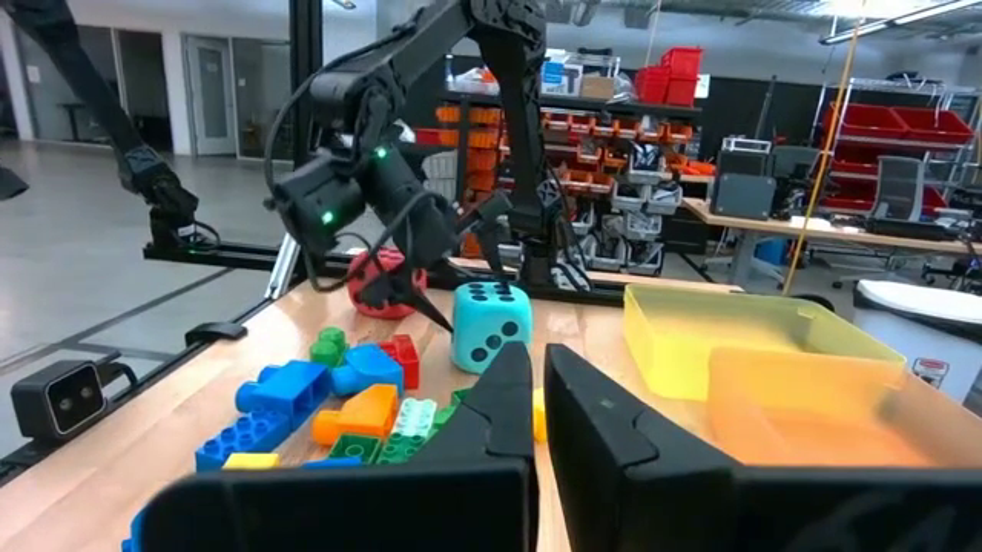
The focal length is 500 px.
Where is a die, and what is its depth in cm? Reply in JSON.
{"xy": [493, 305], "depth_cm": 50.9}
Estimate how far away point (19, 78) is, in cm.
481.4
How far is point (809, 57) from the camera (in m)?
4.131
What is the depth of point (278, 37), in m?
4.721
